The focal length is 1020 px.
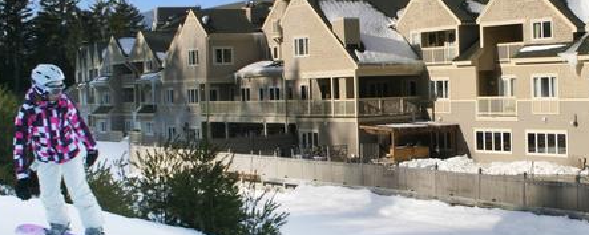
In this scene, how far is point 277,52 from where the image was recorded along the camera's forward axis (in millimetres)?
57929

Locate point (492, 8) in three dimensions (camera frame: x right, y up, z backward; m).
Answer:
(8.78, 4.85, -44.49)

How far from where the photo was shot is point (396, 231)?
30.5 m

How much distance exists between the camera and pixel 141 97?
234ft

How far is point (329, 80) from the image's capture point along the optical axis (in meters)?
51.7

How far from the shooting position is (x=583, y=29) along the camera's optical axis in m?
41.1

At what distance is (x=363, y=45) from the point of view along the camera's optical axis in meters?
49.4

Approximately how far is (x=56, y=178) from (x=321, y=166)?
2597 centimetres

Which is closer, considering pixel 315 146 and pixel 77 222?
pixel 77 222

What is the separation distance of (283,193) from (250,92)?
63.0 feet

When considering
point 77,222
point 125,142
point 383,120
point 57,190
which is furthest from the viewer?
point 125,142

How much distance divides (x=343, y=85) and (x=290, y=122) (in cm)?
479

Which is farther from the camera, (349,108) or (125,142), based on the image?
(125,142)

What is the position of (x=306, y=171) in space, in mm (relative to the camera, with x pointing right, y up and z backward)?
(484, -2139, -40065)

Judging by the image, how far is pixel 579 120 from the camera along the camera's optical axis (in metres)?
39.6

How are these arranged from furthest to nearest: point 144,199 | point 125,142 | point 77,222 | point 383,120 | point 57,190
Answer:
1. point 125,142
2. point 383,120
3. point 144,199
4. point 77,222
5. point 57,190

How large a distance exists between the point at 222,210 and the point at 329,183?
17.5 m

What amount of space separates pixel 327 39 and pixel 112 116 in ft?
92.4

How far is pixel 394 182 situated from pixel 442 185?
245 centimetres

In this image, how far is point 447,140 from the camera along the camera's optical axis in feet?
155

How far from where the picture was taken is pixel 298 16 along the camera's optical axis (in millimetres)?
52643

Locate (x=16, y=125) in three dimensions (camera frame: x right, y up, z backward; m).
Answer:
(-3.61, -0.10, -13.78)

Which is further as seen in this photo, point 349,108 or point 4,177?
point 349,108
